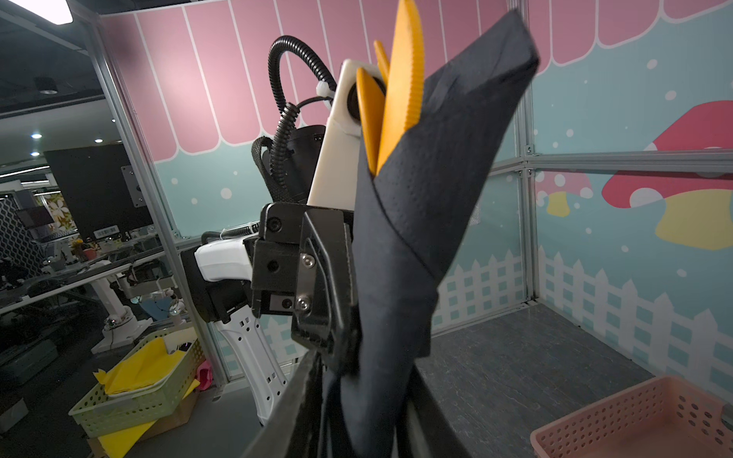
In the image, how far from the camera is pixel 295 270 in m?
0.147

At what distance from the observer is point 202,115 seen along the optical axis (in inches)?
24.68

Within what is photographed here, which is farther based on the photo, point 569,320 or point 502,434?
point 569,320

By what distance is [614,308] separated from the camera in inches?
25.91

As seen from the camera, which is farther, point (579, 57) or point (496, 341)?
point (496, 341)

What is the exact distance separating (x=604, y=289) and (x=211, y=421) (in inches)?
40.63

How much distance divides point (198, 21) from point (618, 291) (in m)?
1.158

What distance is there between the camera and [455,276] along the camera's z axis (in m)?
0.859

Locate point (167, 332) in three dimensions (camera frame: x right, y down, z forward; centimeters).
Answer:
(-65.9, 32.0, 84.6)

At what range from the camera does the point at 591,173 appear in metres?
0.635

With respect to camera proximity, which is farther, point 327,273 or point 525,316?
point 525,316

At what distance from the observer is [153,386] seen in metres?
0.606

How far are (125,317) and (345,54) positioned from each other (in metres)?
1.296

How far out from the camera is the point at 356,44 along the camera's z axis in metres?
0.655

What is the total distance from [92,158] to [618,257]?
1329 mm

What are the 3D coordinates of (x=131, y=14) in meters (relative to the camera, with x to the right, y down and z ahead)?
(-0.536, -0.459, 0.557)

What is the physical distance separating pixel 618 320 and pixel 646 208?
271 mm

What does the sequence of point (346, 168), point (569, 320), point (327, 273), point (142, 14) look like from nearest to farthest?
point (327, 273), point (346, 168), point (142, 14), point (569, 320)

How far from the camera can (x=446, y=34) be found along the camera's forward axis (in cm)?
68.8

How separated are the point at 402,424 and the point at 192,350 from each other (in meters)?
0.862

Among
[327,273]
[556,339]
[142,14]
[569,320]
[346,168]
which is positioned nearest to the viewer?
[327,273]

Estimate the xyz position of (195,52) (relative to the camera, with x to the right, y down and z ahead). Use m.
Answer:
(-0.412, -0.396, 0.595)

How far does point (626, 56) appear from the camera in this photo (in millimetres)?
515
